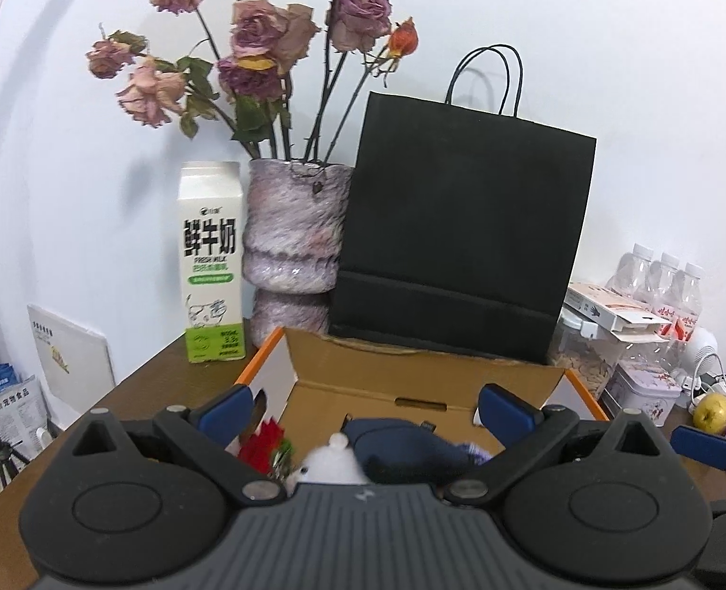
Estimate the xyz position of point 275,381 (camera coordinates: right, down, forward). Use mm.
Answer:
(-84, 83, 327)

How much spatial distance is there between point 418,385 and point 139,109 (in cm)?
39.8

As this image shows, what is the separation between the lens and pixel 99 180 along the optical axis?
1.742 feet

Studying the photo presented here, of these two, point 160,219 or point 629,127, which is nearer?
point 629,127

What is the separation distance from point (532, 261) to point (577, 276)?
169mm

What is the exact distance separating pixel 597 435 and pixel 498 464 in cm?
3.7

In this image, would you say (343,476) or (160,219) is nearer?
(343,476)

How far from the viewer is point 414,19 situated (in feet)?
1.223

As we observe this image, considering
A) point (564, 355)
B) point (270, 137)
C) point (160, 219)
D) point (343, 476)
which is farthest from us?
point (160, 219)

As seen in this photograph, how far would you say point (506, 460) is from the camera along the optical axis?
68mm

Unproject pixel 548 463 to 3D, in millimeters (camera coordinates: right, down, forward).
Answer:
(45, 41, 71)

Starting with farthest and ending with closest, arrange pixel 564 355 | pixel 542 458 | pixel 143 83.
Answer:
pixel 564 355 > pixel 143 83 > pixel 542 458

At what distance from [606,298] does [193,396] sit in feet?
1.636

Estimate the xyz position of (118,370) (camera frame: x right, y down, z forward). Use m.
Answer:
(-0.578, 0.175, 0.679)

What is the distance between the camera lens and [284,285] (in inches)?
15.09

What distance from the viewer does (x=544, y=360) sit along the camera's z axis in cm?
36.6

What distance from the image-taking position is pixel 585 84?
1.166 ft

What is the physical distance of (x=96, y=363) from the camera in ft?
2.218

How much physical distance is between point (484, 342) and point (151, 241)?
56.2cm

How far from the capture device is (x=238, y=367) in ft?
1.310

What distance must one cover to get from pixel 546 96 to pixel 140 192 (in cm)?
66.4

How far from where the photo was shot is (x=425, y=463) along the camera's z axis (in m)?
0.195

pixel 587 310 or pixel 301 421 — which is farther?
pixel 587 310
